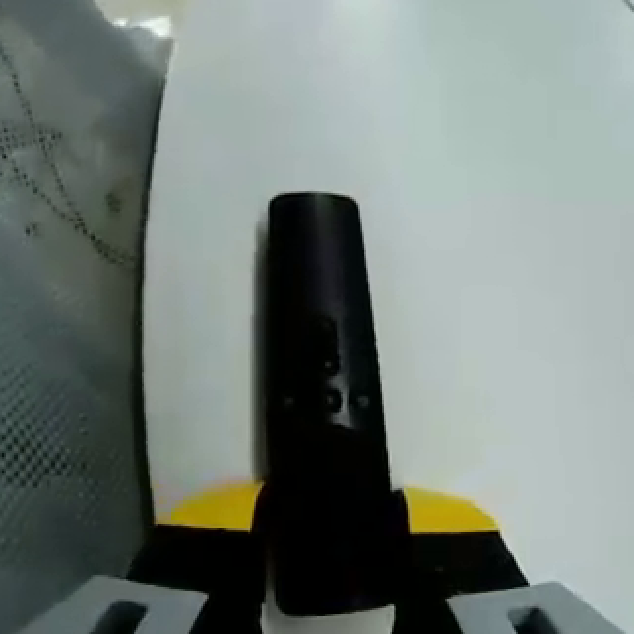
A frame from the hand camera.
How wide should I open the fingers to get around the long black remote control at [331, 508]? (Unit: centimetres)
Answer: 3.5 cm
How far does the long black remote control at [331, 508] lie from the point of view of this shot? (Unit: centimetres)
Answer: 10.4 cm
